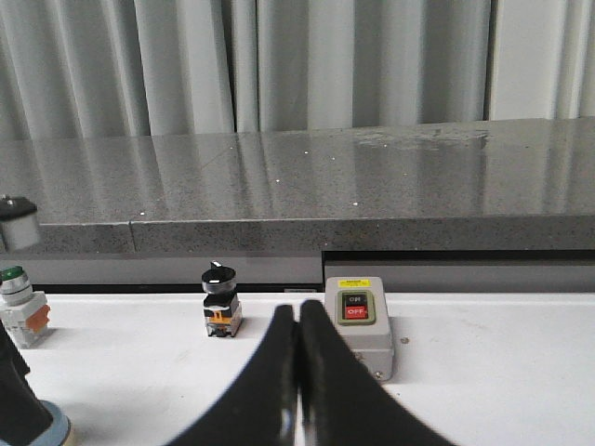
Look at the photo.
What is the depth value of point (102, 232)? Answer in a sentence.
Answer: From the viewpoint of this photo, point (102, 232) is 543 millimetres away.
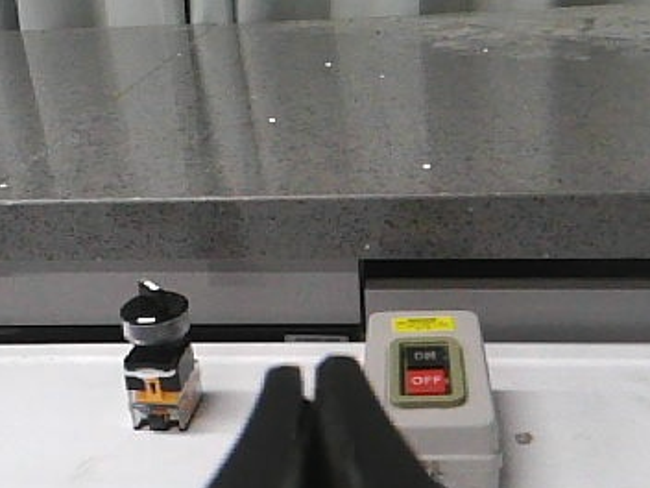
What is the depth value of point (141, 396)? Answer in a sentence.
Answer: From the viewpoint of this photo, point (141, 396) is 471 millimetres away.
